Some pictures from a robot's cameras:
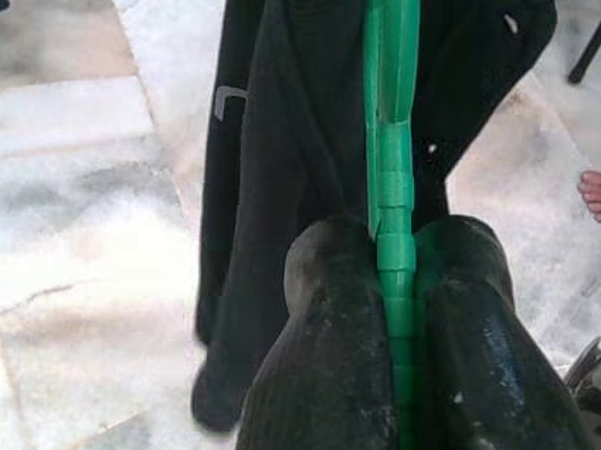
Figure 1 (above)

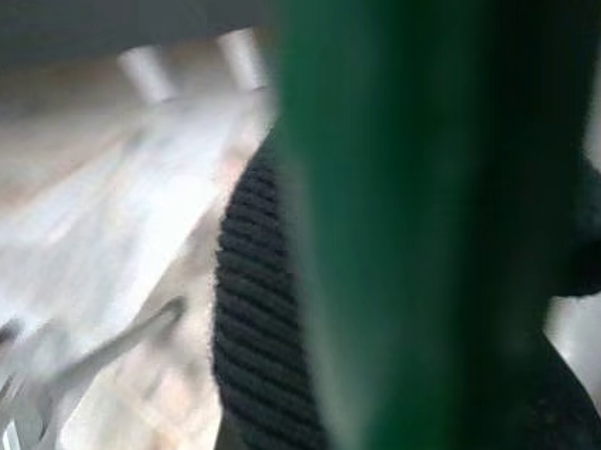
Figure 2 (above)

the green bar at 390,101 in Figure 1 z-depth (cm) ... 8.3
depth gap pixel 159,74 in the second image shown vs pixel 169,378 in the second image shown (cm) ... 21.3
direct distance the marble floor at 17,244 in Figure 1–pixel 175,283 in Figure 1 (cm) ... 22.1
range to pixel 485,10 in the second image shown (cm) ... 5.1
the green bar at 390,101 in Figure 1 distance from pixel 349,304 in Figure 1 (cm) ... 3.2
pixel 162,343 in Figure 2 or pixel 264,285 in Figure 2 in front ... pixel 264,285 in Figure 2
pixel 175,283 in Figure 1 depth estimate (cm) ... 79.5
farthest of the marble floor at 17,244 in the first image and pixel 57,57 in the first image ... pixel 57,57 in the first image
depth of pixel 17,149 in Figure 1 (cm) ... 85.9
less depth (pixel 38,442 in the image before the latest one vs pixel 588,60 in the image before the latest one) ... pixel 38,442 in the image before the latest one
